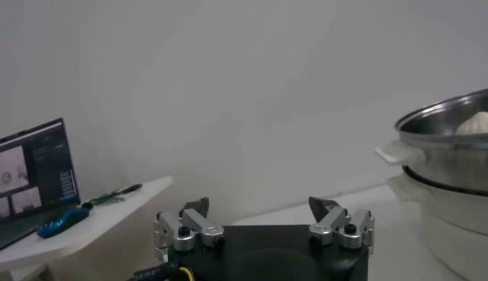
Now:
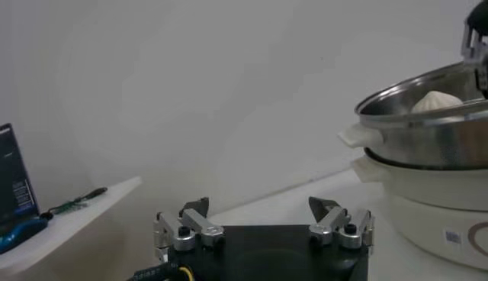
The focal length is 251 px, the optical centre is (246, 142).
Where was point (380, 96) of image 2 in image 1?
[422, 113]
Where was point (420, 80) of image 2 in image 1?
[468, 99]
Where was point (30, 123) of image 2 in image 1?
[78, 118]
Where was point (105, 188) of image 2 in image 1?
[140, 185]
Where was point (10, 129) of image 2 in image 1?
[61, 123]
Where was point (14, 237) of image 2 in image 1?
[62, 222]
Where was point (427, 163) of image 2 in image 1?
[475, 187]
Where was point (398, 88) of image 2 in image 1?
[443, 106]
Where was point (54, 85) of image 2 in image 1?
[101, 85]
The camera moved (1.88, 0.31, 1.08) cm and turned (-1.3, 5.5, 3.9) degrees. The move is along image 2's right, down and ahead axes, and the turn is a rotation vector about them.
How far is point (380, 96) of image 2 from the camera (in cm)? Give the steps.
In image 1: (422, 113)
Lens distortion: small
Without the rotation = (422, 113) rotated by (1.3, -5.5, -3.9) degrees = (386, 99)
Disparity in x = 386 - 380 = 6 px, too small to triangulate
Depth ≈ 46.6 cm
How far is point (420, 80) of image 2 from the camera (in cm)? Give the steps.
In image 1: (468, 99)
Lens distortion: small
Without the rotation = (468, 99) rotated by (1.3, -5.5, -3.9) degrees = (426, 83)
Disparity in x = 426 - 420 = 6 px, too small to triangulate
Depth ≈ 47.2 cm
